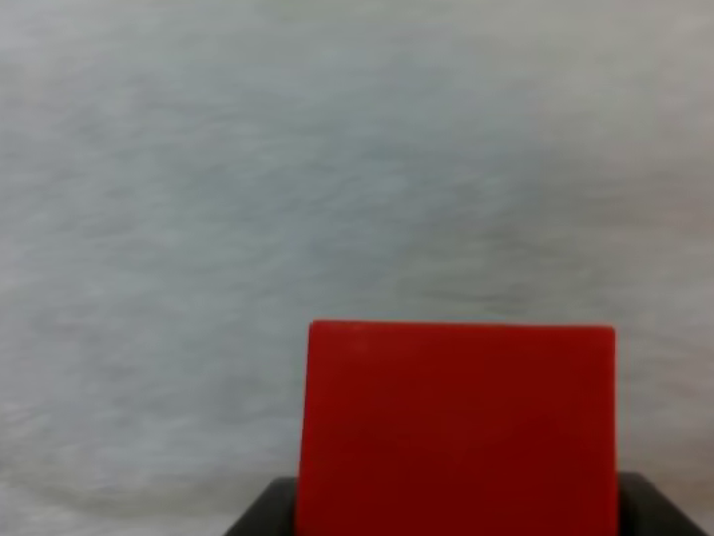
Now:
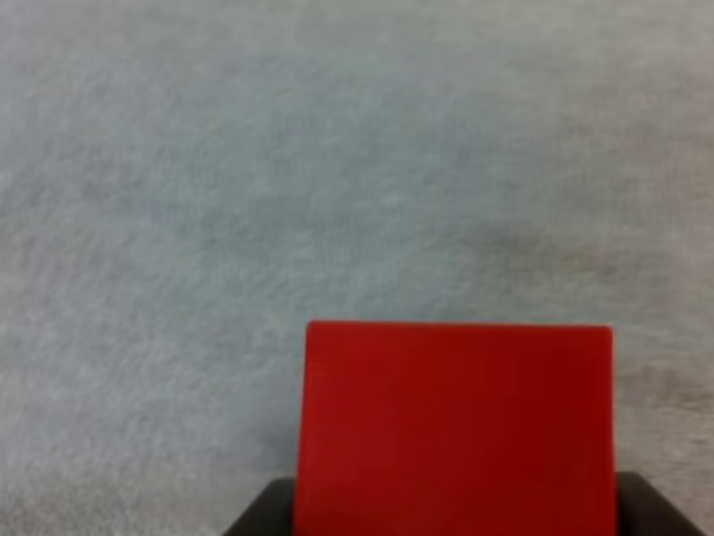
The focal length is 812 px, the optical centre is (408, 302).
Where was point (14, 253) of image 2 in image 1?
[518, 259]
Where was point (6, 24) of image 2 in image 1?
[498, 63]
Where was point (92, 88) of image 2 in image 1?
[579, 124]
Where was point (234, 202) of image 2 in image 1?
[712, 232]
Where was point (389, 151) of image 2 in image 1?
out of view
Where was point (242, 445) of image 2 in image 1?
out of view
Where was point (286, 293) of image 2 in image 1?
out of view
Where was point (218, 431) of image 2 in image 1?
[711, 431]
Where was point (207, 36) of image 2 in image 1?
[679, 87]
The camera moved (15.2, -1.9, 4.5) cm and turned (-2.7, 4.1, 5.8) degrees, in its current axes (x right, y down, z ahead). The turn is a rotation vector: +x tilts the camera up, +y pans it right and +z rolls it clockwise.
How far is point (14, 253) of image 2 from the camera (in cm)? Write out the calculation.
In image 1: (518, 259)
Lens distortion: small
Without the rotation = (518, 259) rotated by (2.7, -4.1, -5.8) degrees = (453, 213)
Shift in x = 453 - 14 = 439 px
Pixels from centre = 453 - 408 = 45 px
Depth = (focal length · move right - pixels from centre · move ahead) / shift = (812 · 15.2 - 45 · 4.5) / 439 = (12342.4 - 202.5) / 439 = 12139.9 / 439 = 27.7 cm
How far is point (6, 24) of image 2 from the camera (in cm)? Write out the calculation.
In image 1: (498, 63)
Lens distortion: small
Without the rotation = (498, 63) rotated by (2.7, -4.1, -5.8) degrees = (414, 17)
Shift in x = 414 - 6 = 408 px
Pixels from centre = 414 - 408 = 6 px
Depth = (focal length · move right - pixels from centre · move ahead) / shift = (812 · 15.2 - 6 · 4.5) / 408 = (12342.4 - 27) / 408 = 12315.4 / 408 = 30.2 cm
